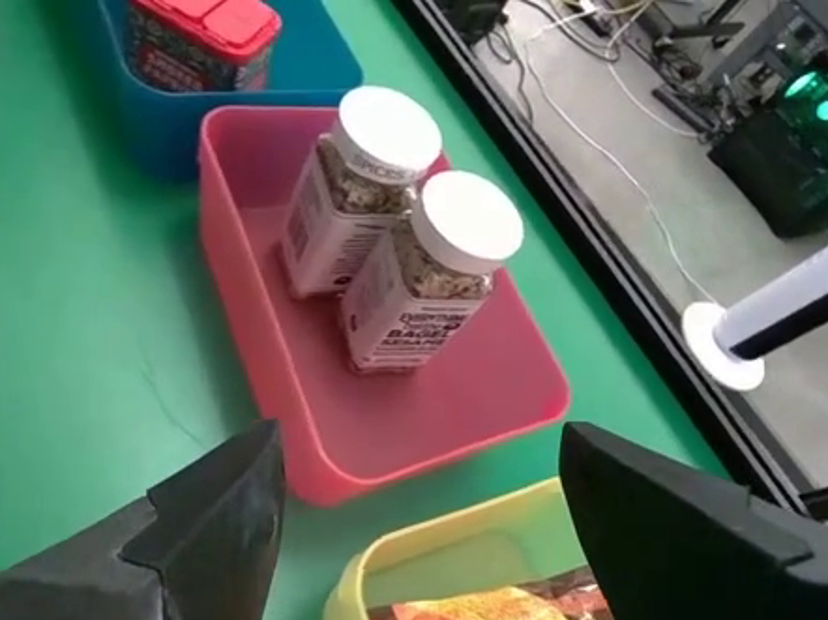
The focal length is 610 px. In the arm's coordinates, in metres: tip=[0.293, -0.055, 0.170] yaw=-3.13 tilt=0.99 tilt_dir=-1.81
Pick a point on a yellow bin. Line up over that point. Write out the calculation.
Yellow bin: pixel (499, 544)
Spot straight below the gripper: (244, 613)
Gap right in the image: about 0.115 m
Gap up in the image: about 0.036 m
Image right, in the arm's axes = (cos(yaw), sin(yaw)) = (cos(-3.13), sin(-3.13)) = (-1.000, -0.012)
Image up, in the arm's axes = (-sin(yaw), cos(yaw)) = (0.012, -1.000)
Move = gap right * image right + gap up * image up = 0.115 * (-1.000, -0.012) + 0.036 * (0.012, -1.000) = (-0.115, -0.037) m
New position = tip + move = (0.293, -0.055) + (-0.115, -0.037) = (0.178, -0.092) m
Length of the move = sqrt((-0.115)^2 + (-0.037)^2) = 0.121 m
Lined up before the move (within 0.02 m)? 0.121 >= 0.02, so no
